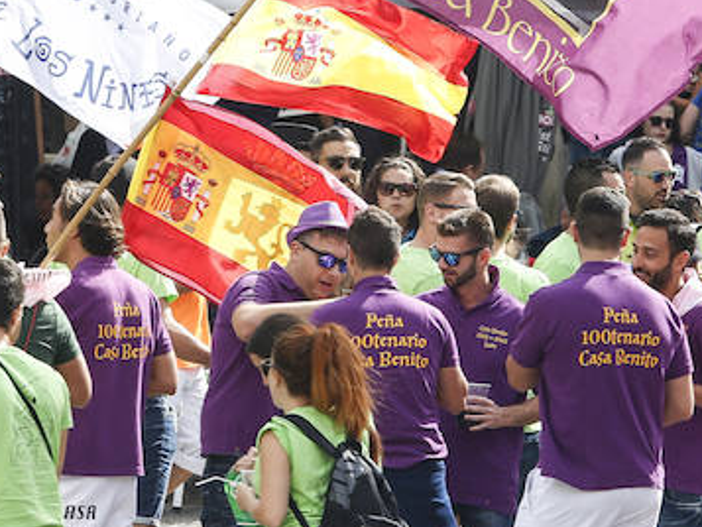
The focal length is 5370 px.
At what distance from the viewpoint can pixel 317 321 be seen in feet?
56.7

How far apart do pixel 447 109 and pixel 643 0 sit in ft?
11.0

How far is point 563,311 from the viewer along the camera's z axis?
1700 centimetres

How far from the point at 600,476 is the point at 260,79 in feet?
7.97

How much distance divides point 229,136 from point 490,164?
52.7 feet

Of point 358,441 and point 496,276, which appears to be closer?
point 358,441

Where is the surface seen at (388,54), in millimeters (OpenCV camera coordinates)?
(140, -783, 20092)

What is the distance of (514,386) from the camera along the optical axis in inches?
680

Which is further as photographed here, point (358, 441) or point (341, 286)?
point (341, 286)

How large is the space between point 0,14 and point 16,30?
8 cm

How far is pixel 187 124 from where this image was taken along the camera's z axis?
59.1ft

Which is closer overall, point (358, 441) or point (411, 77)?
point (358, 441)

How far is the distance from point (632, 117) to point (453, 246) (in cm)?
168

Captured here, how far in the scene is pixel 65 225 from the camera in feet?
60.8

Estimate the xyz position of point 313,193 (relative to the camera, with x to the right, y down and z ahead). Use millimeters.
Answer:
(-125, -234, 18030)

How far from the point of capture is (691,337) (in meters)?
17.8

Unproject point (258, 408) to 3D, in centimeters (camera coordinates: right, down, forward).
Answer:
(-31, 48, 1796)

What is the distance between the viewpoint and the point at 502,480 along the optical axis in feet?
60.7

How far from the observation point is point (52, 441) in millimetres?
15471

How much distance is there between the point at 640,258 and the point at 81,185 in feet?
6.94

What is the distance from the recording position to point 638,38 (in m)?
16.9
